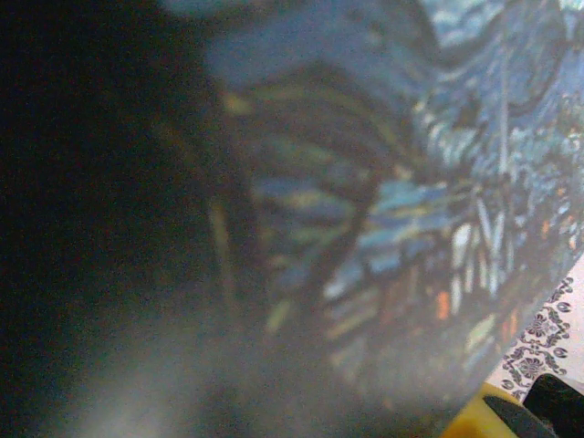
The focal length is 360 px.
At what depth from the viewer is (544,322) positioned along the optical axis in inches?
18.80

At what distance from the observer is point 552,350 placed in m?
0.47

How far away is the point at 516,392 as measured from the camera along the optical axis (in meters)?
0.49

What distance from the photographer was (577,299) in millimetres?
459

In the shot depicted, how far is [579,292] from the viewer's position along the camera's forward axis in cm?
45.8

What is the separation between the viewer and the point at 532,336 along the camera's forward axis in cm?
48.5
